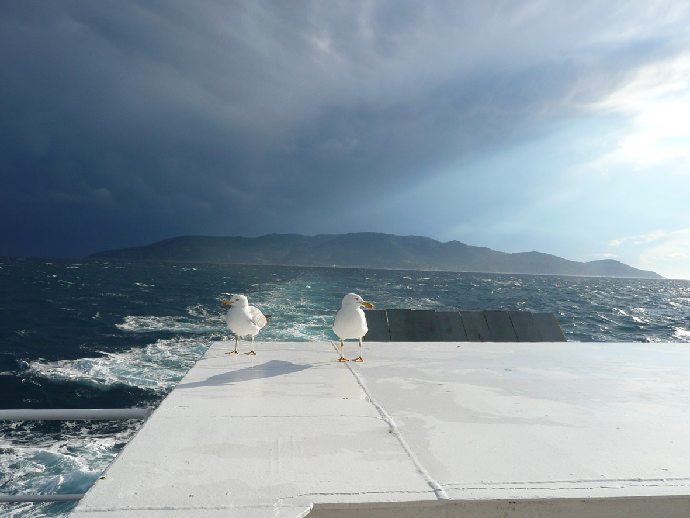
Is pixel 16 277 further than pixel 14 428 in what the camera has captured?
Yes

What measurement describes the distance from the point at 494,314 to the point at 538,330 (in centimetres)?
91

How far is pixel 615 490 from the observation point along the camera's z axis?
5.93 feet

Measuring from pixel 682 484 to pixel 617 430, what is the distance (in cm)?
75

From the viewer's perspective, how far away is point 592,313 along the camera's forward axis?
3356 cm

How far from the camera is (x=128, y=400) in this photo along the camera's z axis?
9.84m

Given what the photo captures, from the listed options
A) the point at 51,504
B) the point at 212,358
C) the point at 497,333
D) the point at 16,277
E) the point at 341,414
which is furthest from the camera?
the point at 16,277

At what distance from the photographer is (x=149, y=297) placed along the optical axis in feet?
104

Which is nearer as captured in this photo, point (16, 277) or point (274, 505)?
point (274, 505)

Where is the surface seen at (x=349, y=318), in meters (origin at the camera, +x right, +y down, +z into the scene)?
(0.05, 0.64, 4.20)

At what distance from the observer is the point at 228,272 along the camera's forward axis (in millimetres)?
78188

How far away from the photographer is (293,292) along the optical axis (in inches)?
1310

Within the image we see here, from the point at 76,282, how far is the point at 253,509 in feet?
171

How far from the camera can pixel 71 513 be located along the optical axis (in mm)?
1430

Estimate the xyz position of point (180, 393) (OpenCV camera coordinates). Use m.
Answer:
(-1.31, 1.07, 3.08)

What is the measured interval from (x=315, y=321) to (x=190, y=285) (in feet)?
96.0

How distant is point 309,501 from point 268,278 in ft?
194

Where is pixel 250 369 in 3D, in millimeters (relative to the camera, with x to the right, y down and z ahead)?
(-963, 1128, 3967)

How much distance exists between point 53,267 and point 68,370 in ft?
268

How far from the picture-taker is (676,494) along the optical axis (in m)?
1.79

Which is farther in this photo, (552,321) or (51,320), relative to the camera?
(51,320)

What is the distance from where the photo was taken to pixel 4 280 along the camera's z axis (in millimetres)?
44500

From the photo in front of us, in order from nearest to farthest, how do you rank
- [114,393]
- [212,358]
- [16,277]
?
[212,358] < [114,393] < [16,277]
